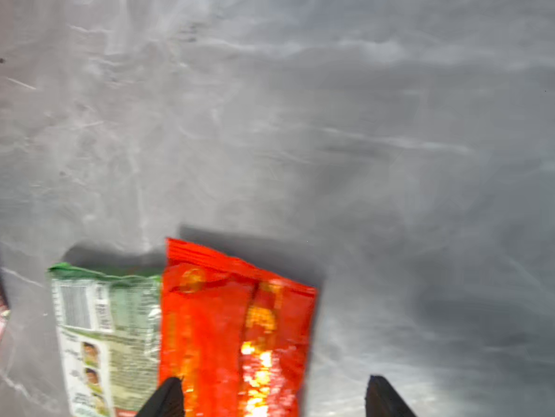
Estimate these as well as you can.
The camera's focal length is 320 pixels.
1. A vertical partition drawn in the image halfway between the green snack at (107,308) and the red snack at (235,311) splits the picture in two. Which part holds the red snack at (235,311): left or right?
right
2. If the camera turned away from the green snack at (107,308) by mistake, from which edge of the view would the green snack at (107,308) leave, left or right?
left
